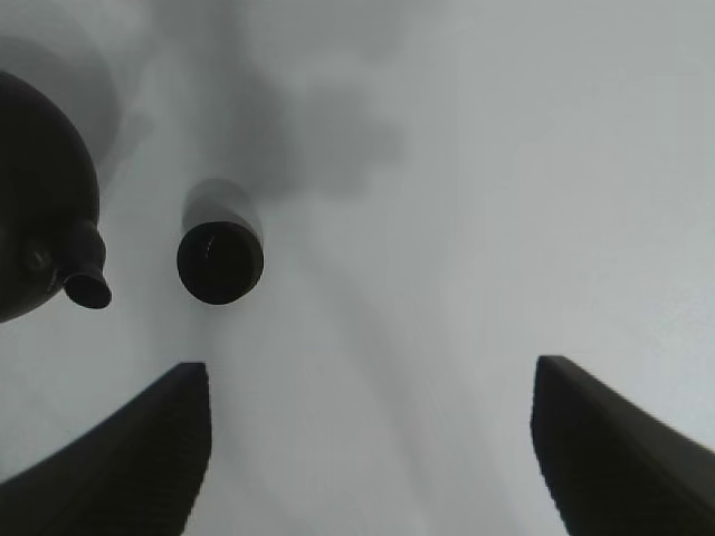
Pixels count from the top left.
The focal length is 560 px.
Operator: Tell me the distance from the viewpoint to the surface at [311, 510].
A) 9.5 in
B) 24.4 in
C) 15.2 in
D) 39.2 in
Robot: C
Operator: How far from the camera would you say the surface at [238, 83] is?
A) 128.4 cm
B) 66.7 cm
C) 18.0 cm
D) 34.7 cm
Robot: D
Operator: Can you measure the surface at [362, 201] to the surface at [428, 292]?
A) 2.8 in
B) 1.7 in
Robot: A
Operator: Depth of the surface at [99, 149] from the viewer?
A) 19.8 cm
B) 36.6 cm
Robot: B
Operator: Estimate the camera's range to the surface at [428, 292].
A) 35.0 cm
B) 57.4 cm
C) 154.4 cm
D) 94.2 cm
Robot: A
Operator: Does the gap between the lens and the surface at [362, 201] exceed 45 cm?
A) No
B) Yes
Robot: A
